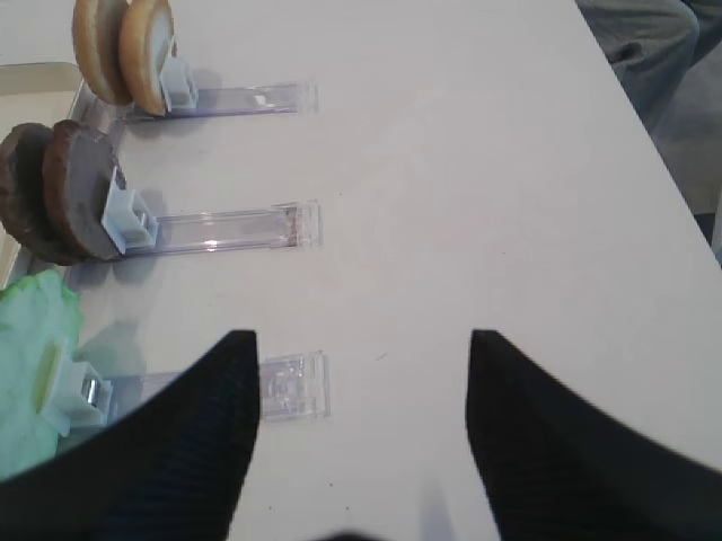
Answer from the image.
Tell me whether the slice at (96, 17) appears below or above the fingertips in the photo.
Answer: Above
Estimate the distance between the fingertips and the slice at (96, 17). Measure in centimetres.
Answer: About 31.8 centimetres
